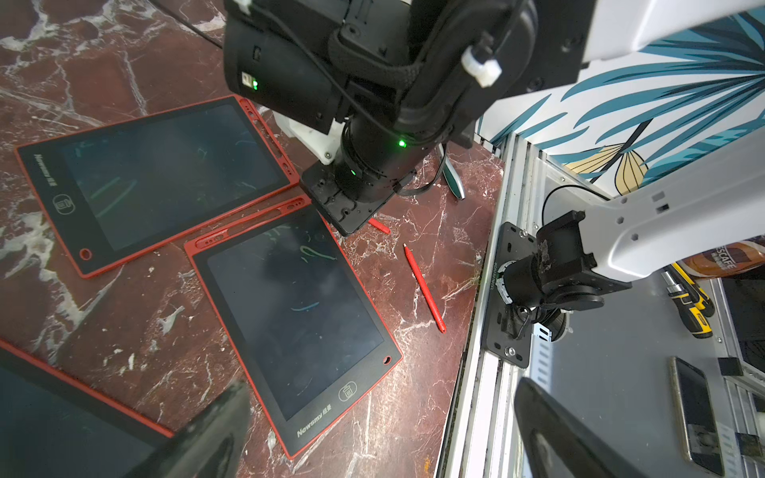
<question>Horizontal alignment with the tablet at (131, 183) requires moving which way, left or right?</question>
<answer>left</answer>
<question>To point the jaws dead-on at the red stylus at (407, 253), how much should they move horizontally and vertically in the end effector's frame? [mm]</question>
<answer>36 to the right / 94 down</answer>
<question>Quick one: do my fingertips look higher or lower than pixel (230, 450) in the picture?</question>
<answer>higher</answer>
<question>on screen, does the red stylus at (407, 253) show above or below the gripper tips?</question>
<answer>above</answer>
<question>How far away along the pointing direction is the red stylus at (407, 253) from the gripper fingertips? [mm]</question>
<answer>254</answer>
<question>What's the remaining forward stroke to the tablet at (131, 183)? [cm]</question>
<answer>21</answer>
